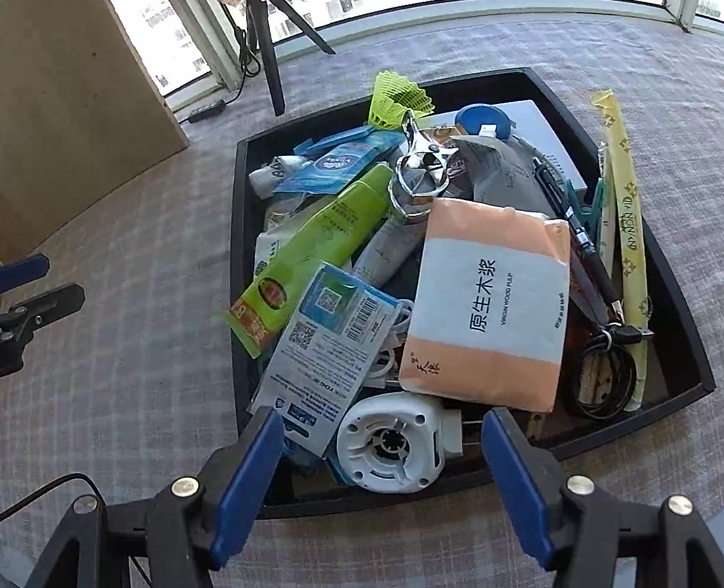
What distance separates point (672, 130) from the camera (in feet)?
1.001

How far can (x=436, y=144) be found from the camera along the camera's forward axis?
0.805 ft

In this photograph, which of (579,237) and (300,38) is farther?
(300,38)

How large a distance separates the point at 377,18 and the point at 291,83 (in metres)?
0.212

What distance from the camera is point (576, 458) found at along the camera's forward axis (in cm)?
20.9

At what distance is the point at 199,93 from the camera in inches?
21.86

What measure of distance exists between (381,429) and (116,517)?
14.8cm

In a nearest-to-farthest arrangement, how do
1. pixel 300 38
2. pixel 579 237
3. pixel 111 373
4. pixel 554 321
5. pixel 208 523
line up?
pixel 208 523
pixel 554 321
pixel 579 237
pixel 111 373
pixel 300 38

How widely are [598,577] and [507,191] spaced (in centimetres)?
22.4

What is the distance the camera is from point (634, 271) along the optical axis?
21.1 centimetres

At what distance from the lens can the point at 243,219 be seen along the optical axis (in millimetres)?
310

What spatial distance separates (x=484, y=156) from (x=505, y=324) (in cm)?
12.3

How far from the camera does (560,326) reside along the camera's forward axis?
177 mm

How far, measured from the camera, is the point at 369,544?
0.220 meters

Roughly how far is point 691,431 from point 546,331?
0.583 ft

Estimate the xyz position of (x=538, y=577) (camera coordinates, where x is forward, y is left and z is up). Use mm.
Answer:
(179, -120, -194)

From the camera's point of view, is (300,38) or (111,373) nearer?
(111,373)

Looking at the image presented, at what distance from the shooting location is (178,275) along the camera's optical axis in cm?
37.3

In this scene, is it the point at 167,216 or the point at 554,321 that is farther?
the point at 167,216

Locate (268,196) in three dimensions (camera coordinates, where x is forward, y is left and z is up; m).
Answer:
(0.333, 0.088, 0.092)

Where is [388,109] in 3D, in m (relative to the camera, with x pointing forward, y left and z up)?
(0.313, -0.022, 0.171)

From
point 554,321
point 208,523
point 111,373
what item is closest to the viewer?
point 208,523

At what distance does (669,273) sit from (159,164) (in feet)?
2.098
